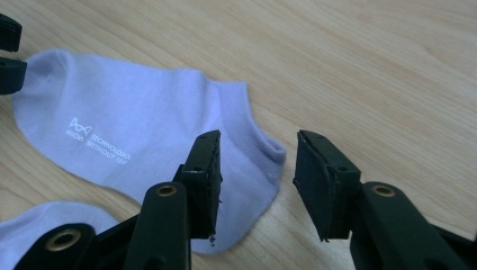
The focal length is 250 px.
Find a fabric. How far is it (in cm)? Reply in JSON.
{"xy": [113, 115], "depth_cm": 14.9}
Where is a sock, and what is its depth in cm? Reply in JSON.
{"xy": [50, 215], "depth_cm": 12.0}
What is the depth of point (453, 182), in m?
0.121
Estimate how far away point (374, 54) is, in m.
0.160
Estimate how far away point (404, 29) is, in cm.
16.7
